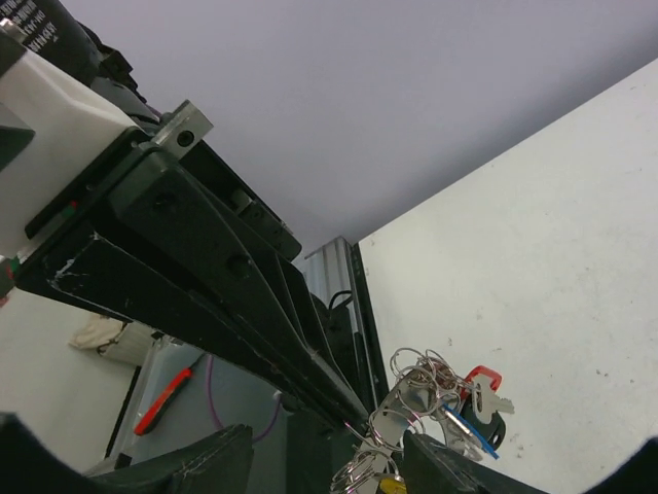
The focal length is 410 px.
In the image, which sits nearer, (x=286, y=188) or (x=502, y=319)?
(x=502, y=319)

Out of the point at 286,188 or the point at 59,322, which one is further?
the point at 59,322

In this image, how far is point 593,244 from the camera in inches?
18.06

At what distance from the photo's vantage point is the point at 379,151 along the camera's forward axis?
0.692 meters

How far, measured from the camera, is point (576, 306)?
1.389 ft

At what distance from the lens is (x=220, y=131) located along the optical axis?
0.655 meters

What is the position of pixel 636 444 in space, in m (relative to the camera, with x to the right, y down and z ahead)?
(0.247, 0.158, 0.319)

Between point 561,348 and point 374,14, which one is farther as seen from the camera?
point 374,14

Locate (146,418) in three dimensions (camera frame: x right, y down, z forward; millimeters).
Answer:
(-349, 333, 775)

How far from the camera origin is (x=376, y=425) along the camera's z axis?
158 mm

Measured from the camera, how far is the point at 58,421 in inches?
99.19

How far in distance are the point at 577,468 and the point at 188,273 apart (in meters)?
0.368

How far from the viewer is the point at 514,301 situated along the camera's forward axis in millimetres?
476

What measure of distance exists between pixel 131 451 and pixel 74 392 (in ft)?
7.891

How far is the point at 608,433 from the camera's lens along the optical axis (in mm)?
334

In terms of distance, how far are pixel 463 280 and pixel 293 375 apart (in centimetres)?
44.7

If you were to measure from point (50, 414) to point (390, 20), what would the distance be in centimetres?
298.8
